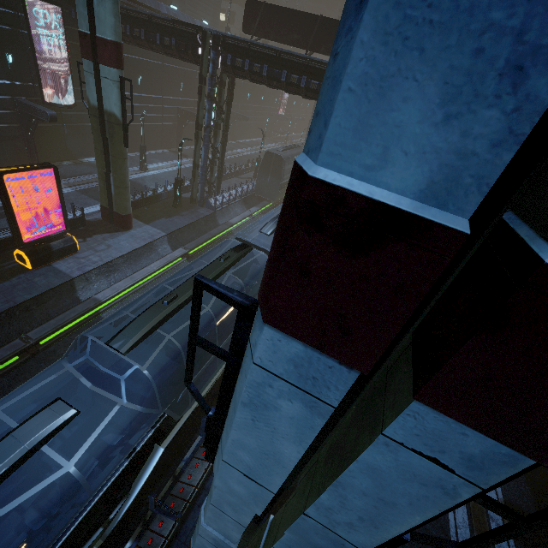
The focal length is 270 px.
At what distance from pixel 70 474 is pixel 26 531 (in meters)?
1.17

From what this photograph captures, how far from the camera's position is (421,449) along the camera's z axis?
6.62 ft

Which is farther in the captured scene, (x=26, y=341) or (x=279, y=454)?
(x=26, y=341)

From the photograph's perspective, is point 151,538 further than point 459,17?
Yes

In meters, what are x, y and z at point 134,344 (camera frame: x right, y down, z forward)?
(-3.22, 1.64, 6.34)

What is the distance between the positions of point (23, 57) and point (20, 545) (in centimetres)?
2918

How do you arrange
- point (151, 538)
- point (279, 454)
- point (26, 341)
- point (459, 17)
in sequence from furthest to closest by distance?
point (26, 341) → point (151, 538) → point (279, 454) → point (459, 17)

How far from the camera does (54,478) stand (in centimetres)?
469

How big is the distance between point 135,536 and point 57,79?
30.7 m

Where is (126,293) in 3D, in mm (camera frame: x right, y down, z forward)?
(-8275, 1079, 15352)

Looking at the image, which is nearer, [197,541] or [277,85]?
[197,541]

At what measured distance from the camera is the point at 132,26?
19688 millimetres

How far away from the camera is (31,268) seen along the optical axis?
542 inches

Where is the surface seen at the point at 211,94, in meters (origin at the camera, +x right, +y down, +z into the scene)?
(-4.47, -12.74, 19.45)

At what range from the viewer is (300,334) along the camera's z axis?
6.37 ft

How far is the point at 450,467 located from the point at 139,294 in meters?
16.5

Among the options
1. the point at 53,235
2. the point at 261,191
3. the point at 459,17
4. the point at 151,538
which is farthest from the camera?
the point at 261,191

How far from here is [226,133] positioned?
2306 centimetres

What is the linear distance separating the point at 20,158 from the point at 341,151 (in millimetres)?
30996

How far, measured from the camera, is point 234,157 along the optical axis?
40875 mm

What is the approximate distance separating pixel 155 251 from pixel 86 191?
902 cm

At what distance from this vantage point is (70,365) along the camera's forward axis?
6277 mm

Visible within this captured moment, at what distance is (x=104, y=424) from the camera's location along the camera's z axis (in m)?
5.50
